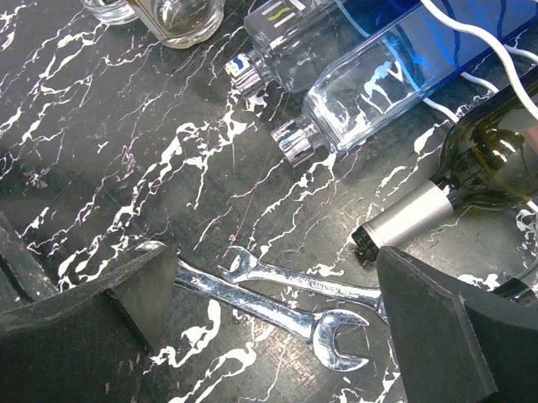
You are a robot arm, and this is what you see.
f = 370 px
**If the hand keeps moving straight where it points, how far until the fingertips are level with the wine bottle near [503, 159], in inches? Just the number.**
3.5

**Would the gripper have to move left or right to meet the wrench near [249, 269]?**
left

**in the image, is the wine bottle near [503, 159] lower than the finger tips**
no

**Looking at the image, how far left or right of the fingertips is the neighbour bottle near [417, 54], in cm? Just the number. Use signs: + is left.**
-10.2

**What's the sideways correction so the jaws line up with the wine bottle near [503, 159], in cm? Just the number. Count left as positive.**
-14.8

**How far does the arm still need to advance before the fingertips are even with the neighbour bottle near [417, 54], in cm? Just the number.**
16.6

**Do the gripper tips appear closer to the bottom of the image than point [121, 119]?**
yes

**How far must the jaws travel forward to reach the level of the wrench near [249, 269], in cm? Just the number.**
8.3

